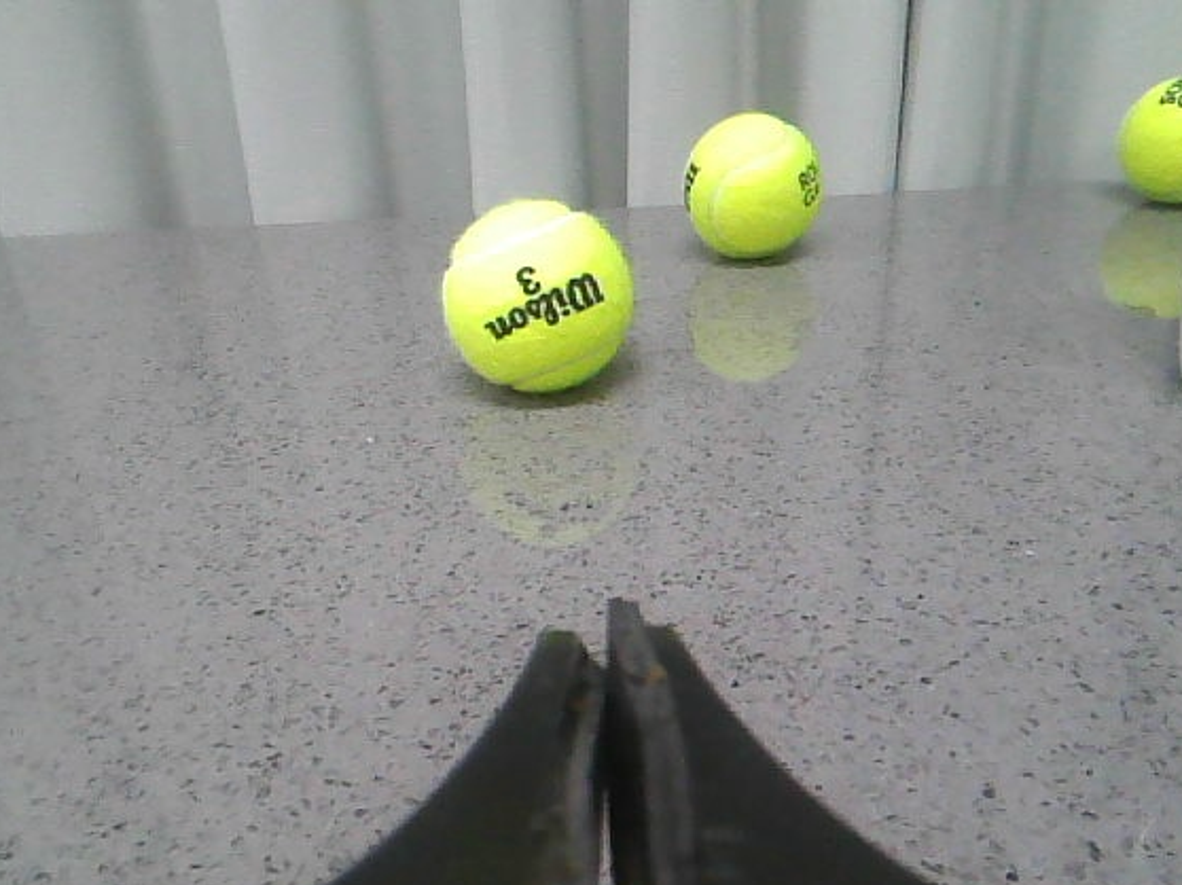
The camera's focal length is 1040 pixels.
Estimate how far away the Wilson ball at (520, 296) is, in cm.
35.4
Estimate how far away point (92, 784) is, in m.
0.208
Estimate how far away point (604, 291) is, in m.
0.348
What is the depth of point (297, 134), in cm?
60.7
